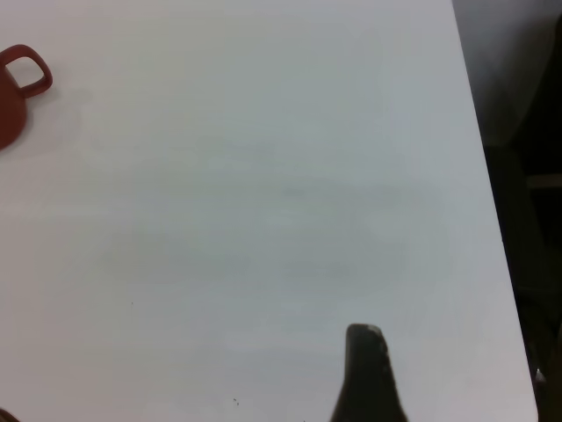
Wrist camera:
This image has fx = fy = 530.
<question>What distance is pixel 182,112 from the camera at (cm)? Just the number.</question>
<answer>58.5</answer>
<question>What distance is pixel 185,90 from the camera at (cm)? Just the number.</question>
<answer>60.1</answer>
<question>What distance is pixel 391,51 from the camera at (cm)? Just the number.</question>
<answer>64.9</answer>
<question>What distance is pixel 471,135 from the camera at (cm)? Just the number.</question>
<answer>59.1</answer>
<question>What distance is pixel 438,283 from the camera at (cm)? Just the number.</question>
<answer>50.2</answer>
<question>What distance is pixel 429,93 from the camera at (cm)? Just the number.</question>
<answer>61.9</answer>
